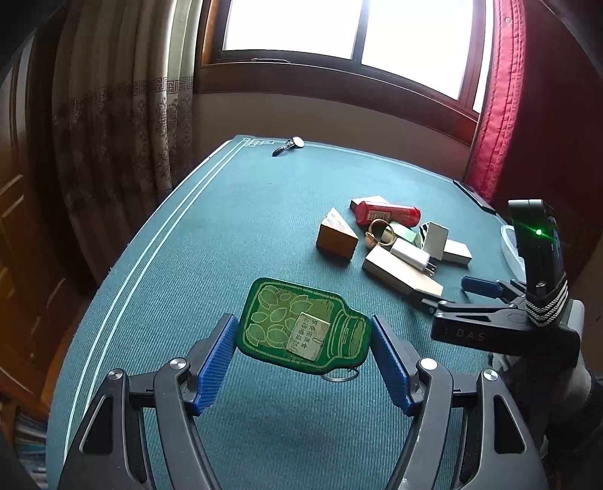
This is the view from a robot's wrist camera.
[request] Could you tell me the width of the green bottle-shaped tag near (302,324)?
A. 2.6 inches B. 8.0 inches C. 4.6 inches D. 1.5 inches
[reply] D.
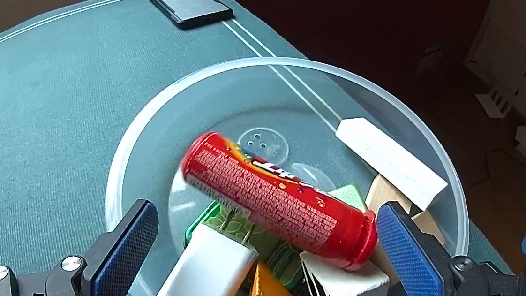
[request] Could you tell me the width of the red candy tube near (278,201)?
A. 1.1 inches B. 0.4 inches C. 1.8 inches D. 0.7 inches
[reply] A.
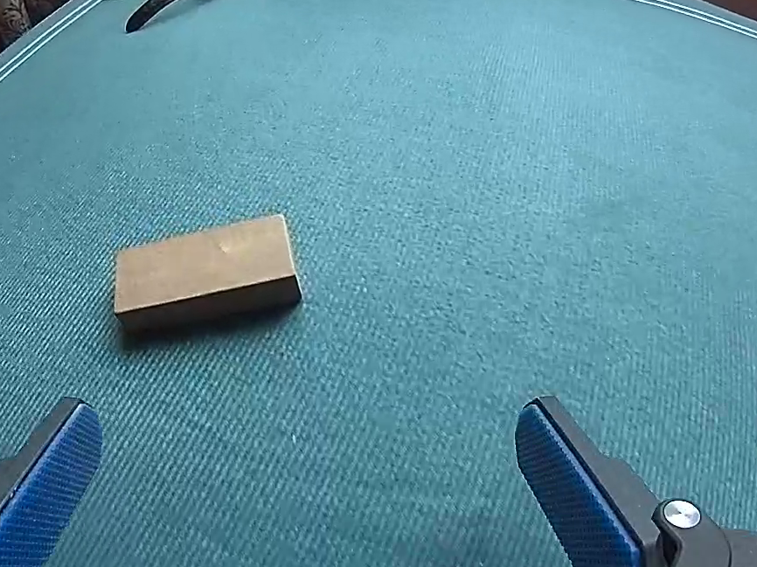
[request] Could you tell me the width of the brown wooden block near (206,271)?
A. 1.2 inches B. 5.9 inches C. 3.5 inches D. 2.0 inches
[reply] A.
